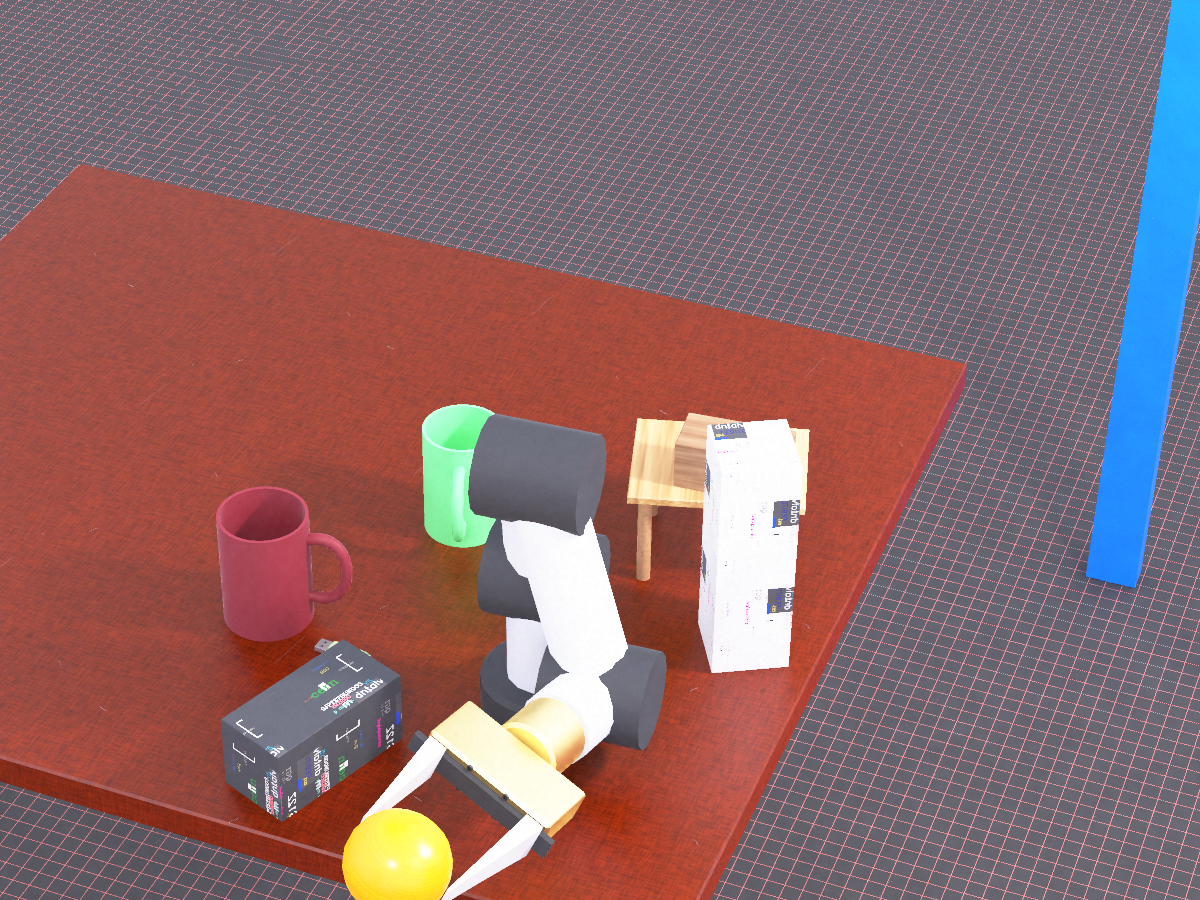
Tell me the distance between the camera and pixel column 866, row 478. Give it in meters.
2.59 m
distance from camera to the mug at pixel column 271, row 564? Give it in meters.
2.35 m
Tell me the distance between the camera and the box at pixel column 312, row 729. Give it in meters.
2.21 m
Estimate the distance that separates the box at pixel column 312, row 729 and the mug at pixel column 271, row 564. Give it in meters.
0.19 m
